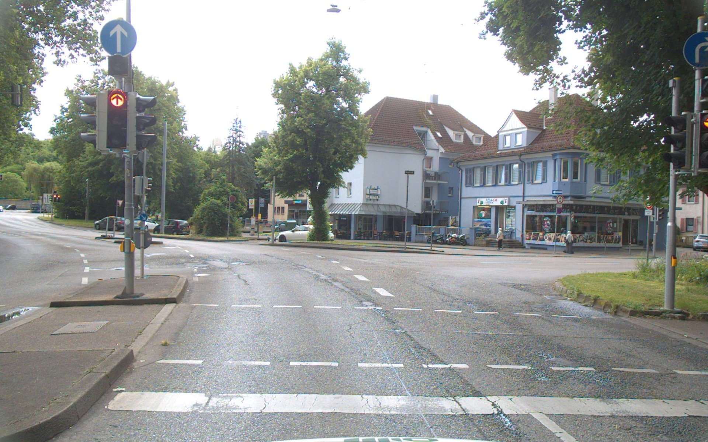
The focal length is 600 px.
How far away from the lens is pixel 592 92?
17.7 metres

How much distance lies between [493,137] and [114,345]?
1997 inches

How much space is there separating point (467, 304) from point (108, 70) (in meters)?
7.34

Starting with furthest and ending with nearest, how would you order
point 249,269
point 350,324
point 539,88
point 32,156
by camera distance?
point 32,156 → point 539,88 → point 249,269 → point 350,324

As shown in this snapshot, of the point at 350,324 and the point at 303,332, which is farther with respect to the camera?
the point at 350,324

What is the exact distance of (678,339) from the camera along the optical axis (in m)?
8.54

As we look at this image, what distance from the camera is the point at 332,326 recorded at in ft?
27.9

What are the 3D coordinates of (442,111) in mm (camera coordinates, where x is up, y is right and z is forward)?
(11242, 9168, 66130)

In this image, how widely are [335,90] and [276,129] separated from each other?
232 inches

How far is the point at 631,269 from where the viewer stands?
23.9 metres

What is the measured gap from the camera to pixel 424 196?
5869 centimetres

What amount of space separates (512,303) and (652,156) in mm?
5882

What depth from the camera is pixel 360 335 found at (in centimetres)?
773

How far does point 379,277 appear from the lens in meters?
16.0

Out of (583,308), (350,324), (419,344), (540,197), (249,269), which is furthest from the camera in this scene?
(540,197)

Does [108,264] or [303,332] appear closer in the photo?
[303,332]

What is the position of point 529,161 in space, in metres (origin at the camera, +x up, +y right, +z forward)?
(4.22, 13.45, 47.27)

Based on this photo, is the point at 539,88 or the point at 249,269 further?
the point at 539,88

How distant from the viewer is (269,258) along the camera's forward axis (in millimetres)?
22534

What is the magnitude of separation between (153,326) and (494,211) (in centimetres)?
4533

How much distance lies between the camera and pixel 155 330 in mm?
7619

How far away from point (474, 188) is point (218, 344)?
48007 millimetres

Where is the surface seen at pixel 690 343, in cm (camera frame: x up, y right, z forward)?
(-166, 455, 818)
